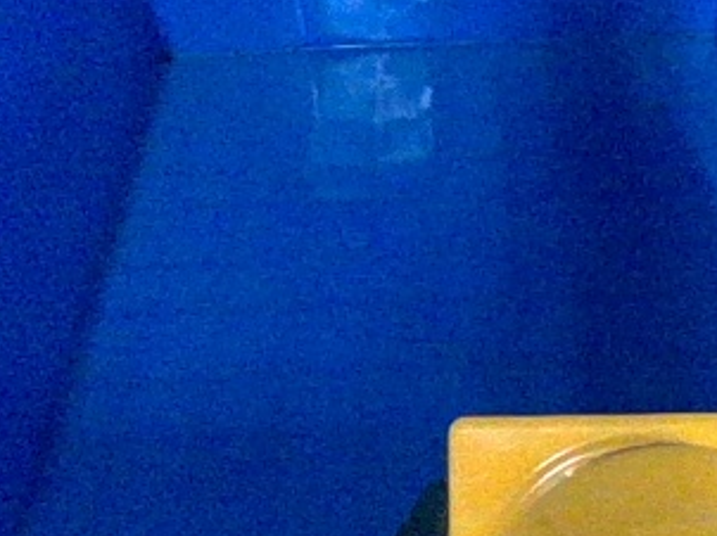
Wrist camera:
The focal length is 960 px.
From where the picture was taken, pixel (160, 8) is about 52.9 centimeters away.
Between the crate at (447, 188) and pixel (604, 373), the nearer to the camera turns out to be pixel (604, 373).
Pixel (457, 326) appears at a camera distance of 39.8 centimeters.
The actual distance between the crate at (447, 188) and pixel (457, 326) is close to 8.2 centimeters.
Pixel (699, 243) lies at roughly 40.7 centimeters from the camera.
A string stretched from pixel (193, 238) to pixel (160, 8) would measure 14.6 centimeters.
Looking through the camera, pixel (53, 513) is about 36.6 centimeters away.
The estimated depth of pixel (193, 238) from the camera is 45.4 centimeters.
